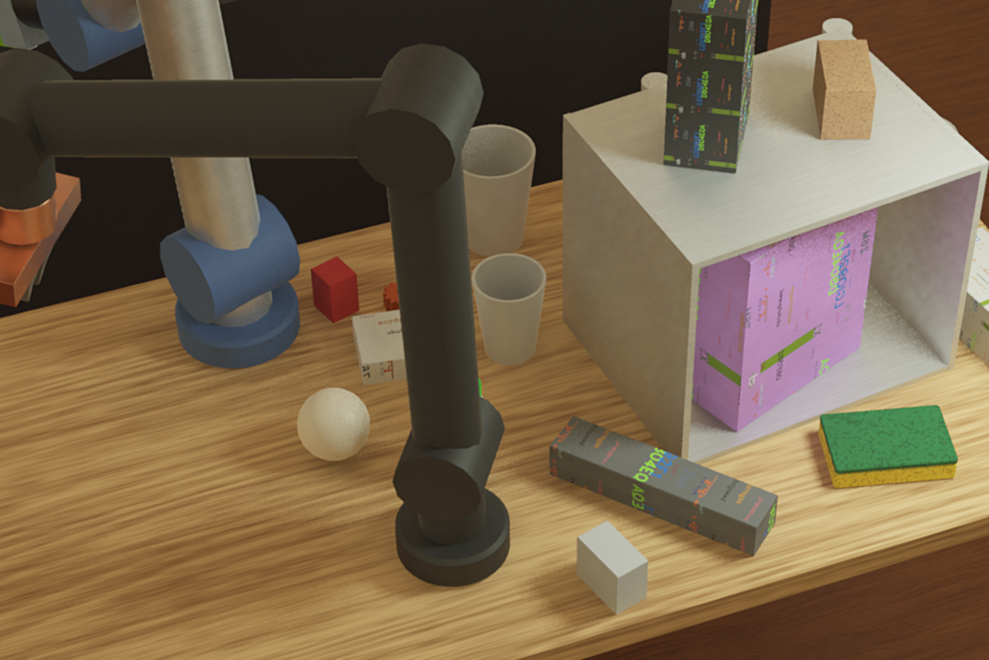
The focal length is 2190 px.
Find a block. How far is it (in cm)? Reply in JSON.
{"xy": [334, 289], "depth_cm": 212.9}
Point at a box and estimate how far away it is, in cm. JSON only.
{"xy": [844, 90], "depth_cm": 191.5}
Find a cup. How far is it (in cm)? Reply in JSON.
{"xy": [497, 188], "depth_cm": 215.2}
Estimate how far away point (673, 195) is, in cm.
189.8
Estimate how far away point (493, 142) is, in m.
2.213
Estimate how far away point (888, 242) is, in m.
2.115
